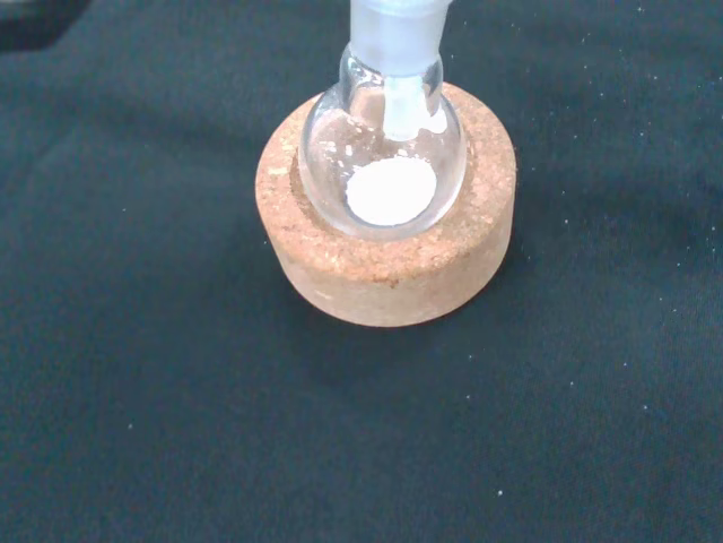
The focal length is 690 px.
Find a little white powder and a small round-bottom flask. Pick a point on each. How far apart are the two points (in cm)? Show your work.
Little white powder: at (390, 191), depth ~ 19.1 cm
Small round-bottom flask: at (382, 149), depth ~ 18.7 cm
Gap in the image plane ~ 1.1 cm
Depth gap = 19.1 - 18.7 = 0.4 cm
Total distance = sqrt(gap in the image plane**2 + depth gap**2) = sqrt(1.1**2 + 0.4**2) = 1.2 cm
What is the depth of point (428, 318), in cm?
20.9
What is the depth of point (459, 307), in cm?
21.2
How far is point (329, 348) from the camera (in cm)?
21.0
